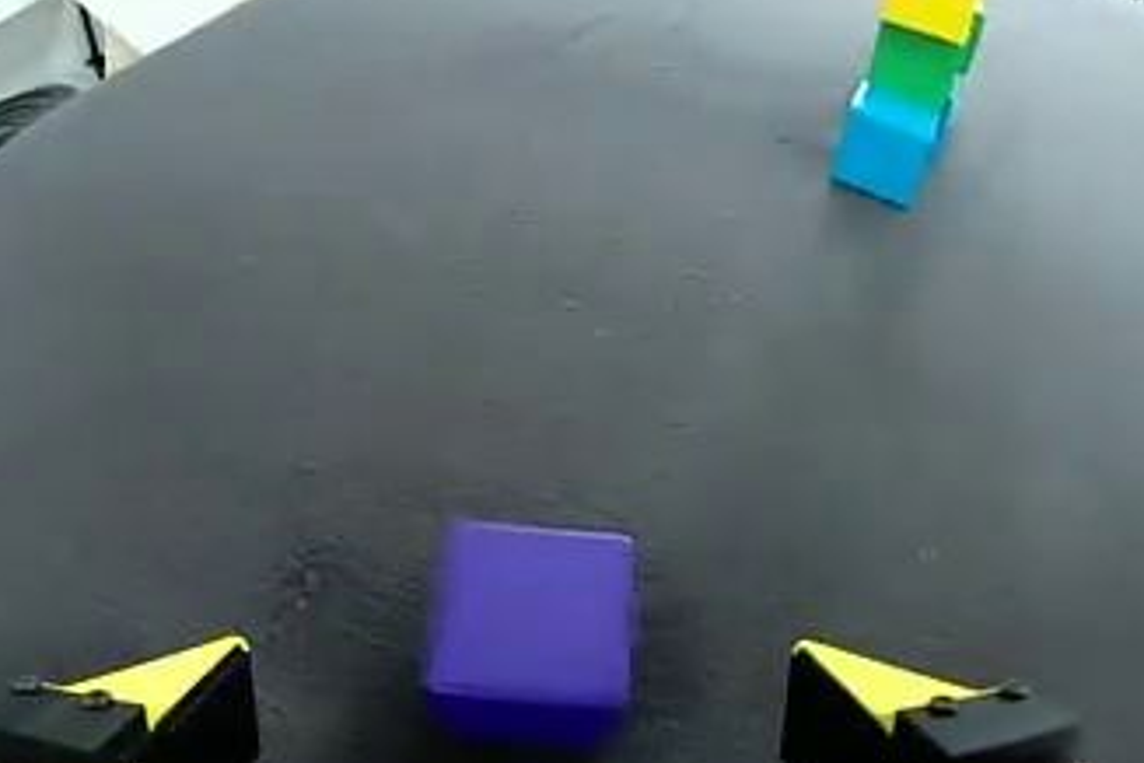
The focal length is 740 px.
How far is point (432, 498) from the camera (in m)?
0.16
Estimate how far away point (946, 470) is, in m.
0.16
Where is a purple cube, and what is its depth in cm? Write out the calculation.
Pixel: (533, 631)
Edges: (435, 626), (631, 643)
Apparent span = √((631 - 435)² + (643 - 626)²) = 197 px
True span ≈ 3.1 cm
Distance from the camera = focal length × true span / apparent span = 740 × 3.1 / 197 = 11.6 cm
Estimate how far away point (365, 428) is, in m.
0.17
